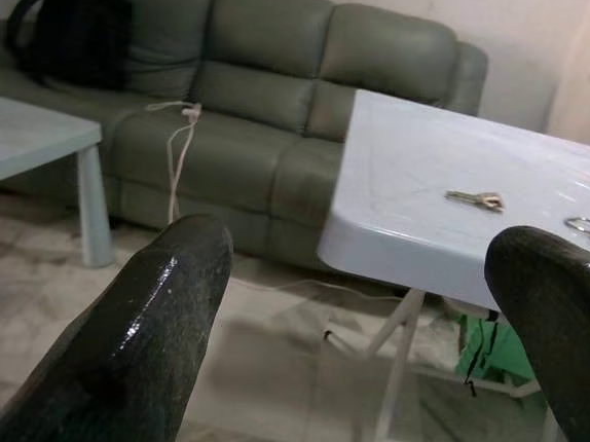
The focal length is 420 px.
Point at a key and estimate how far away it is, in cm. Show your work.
Pixel: (489, 200)
Endpoints: (455, 191), (503, 205)
Size in pixels = √((503 - 455)² + (205 - 191)²) = 50 px
True size ≈ 5.2 cm
Distance = focal length × true size / size in pixels = 420 × 5.2 / 50 = 43.7 cm
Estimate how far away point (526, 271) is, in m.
0.086
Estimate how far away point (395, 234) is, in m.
0.326
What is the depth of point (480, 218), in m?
0.410
